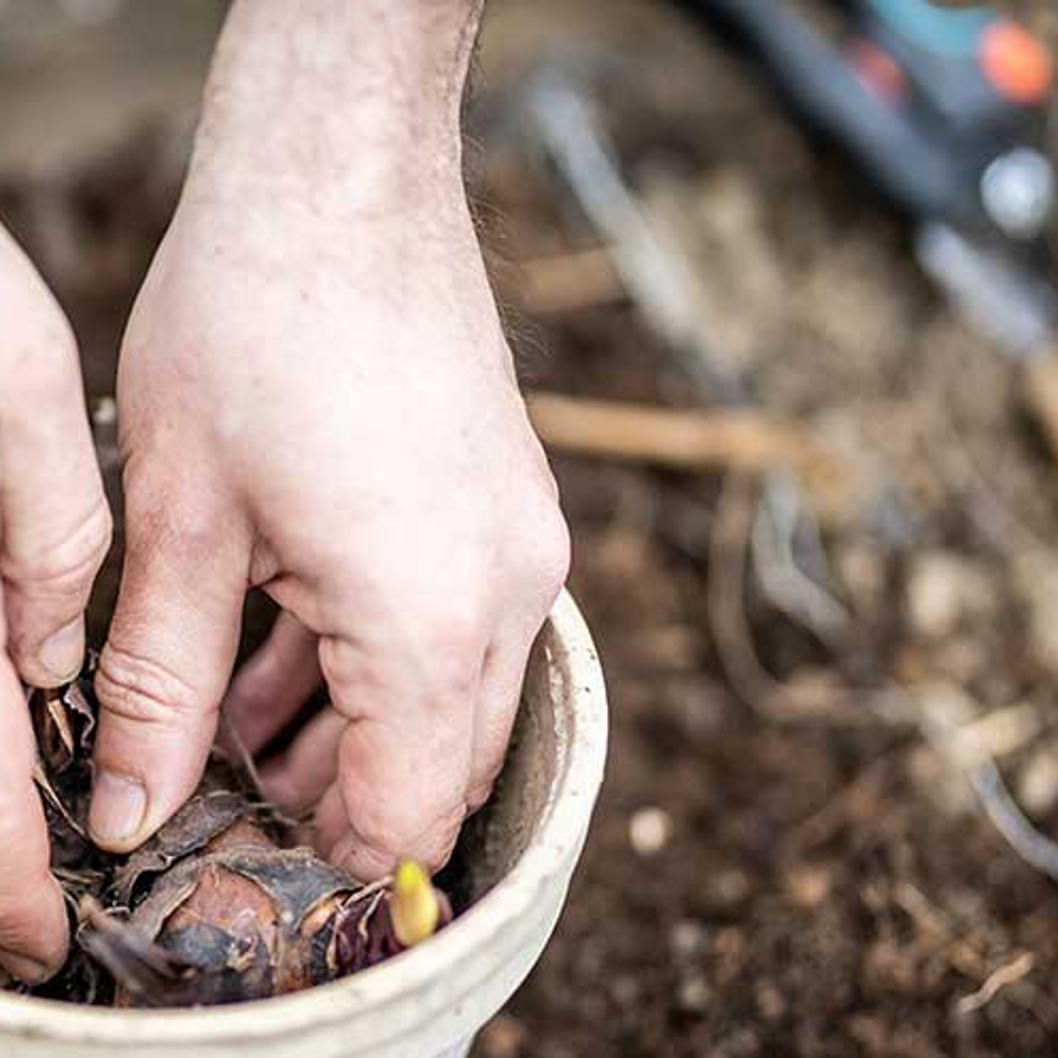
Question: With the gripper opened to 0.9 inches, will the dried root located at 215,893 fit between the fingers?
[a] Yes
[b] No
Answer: b

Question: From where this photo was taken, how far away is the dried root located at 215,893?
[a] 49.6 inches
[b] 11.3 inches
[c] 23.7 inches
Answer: c

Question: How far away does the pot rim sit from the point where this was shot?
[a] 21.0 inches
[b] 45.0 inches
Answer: a

